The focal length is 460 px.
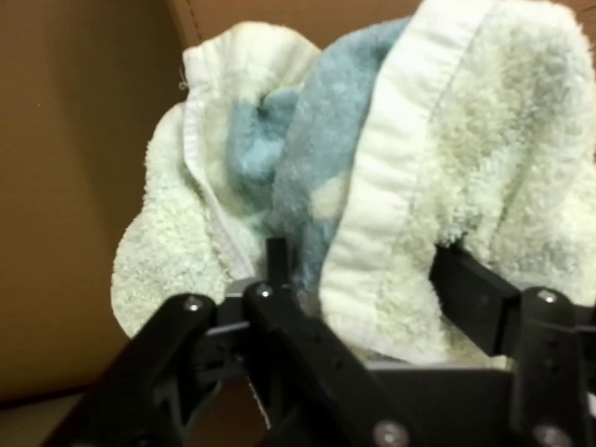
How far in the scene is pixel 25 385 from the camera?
544 mm

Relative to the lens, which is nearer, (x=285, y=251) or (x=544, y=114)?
(x=544, y=114)

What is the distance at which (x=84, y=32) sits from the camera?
0.397 meters

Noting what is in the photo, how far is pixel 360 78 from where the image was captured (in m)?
0.132

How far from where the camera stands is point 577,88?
0.398 ft

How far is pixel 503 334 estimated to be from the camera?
108 millimetres

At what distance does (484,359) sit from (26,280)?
47.5 cm

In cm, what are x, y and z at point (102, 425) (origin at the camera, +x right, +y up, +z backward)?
(-3.4, -3.5, -7.7)

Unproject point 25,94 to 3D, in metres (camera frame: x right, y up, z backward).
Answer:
(-0.253, 0.120, -0.414)

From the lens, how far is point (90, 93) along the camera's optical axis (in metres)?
0.407

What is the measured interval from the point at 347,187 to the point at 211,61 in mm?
69

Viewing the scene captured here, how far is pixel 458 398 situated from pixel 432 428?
11 mm

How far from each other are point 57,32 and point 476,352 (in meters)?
0.429

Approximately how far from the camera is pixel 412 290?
134mm

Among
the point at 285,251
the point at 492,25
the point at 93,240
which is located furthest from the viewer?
the point at 93,240

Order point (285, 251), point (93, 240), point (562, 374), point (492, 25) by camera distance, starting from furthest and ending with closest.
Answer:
point (93, 240), point (285, 251), point (492, 25), point (562, 374)

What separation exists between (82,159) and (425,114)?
1.251 feet

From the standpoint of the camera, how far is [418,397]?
88 mm

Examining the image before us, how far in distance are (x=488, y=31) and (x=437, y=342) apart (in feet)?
0.286

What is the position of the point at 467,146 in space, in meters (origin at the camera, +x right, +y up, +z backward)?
(0.047, 0.022, -0.129)

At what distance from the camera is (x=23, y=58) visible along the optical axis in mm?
408

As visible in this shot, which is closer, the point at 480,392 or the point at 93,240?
the point at 480,392

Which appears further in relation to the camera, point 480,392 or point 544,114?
point 544,114
